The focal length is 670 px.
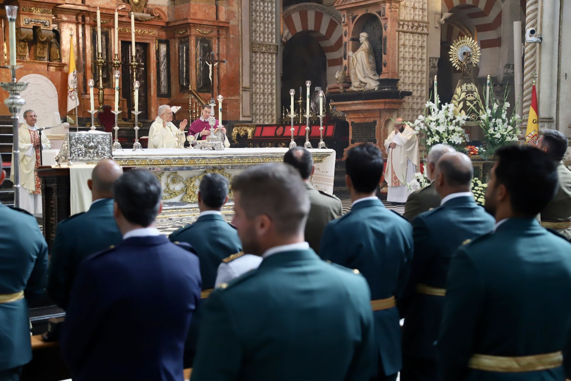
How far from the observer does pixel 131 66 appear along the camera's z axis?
9938 mm

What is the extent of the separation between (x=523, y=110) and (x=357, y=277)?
7.31 metres

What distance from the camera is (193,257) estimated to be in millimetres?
2373

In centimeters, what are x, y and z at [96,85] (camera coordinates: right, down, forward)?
(-422, -233, 1499)

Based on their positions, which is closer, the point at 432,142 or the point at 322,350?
the point at 322,350

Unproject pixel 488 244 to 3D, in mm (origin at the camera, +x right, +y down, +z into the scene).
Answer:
(634, 168, 2102)

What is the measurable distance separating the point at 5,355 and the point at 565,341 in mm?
2237

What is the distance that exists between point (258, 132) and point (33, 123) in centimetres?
655

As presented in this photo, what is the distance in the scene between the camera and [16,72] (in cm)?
1314

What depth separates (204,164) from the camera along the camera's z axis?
29.1 ft

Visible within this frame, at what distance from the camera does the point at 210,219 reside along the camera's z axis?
3.27 m

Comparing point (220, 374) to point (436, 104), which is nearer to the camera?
point (220, 374)

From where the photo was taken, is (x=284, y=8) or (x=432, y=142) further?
(x=284, y=8)

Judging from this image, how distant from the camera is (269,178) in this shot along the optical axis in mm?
1680

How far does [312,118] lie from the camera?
1791cm

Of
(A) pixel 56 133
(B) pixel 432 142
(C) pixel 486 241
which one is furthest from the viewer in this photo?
(A) pixel 56 133

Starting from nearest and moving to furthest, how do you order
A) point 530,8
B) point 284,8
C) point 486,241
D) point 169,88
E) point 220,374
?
point 220,374 < point 486,241 < point 530,8 < point 169,88 < point 284,8

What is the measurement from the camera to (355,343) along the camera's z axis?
1745 millimetres

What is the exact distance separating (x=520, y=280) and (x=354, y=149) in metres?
1.21

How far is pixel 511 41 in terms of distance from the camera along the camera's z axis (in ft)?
61.5

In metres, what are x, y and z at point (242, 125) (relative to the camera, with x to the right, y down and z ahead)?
(-1.07, -1.60, 16.59)

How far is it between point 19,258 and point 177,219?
6.10 metres

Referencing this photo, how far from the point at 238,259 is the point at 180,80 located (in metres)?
14.4
